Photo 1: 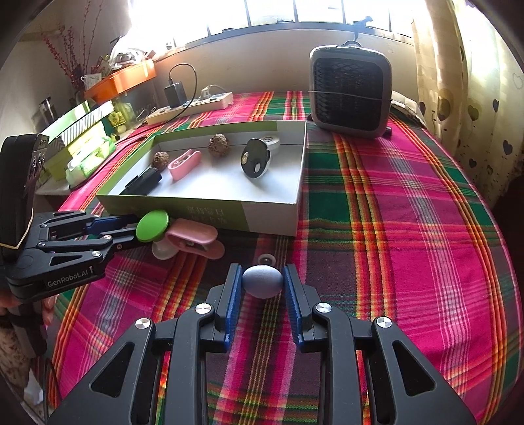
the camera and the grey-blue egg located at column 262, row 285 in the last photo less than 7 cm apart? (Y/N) N.
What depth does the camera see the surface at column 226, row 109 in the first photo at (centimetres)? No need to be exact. 42
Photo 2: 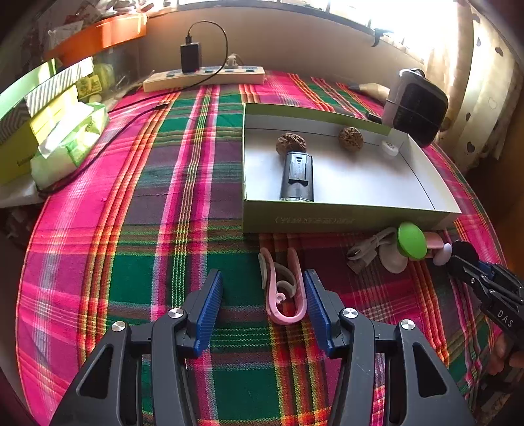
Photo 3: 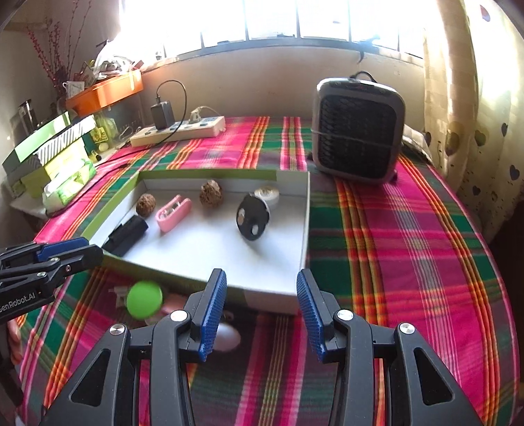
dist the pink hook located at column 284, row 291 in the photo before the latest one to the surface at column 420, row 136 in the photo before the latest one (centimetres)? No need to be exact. 36
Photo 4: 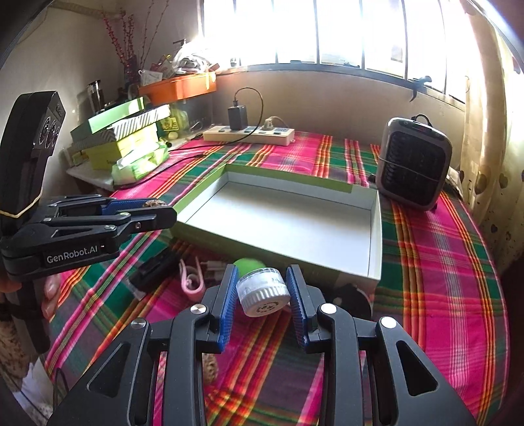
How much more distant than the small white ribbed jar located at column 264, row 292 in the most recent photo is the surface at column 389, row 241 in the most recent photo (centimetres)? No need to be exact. 12
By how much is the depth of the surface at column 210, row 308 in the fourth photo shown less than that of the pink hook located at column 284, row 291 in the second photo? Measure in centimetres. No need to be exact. 5
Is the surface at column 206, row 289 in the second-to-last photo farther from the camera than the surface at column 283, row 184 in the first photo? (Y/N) N.
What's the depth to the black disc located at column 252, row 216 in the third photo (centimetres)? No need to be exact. 20
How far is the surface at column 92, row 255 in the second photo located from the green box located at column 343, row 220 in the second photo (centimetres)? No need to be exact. 20
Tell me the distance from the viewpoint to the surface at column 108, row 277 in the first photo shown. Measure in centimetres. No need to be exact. 15
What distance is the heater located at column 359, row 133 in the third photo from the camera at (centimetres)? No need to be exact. 23
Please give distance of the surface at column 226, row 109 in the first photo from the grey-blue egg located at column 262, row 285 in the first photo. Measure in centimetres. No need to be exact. 43
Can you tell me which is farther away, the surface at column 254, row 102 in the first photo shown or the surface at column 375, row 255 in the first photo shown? surface at column 254, row 102 in the first photo shown
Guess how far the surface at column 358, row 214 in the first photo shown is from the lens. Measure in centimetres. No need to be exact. 16
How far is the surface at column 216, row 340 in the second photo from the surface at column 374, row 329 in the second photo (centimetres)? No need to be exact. 9
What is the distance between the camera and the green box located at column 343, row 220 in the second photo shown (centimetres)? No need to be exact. 14
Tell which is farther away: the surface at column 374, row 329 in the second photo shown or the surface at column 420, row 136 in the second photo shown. surface at column 420, row 136 in the second photo shown
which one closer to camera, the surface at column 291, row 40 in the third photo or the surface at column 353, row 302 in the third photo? surface at column 353, row 302 in the third photo
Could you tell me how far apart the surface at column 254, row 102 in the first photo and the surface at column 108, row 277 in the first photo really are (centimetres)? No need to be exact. 46
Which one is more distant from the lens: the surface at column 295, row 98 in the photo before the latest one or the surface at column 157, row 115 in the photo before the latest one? surface at column 295, row 98 in the photo before the latest one
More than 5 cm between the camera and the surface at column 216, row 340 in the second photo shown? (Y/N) Y.
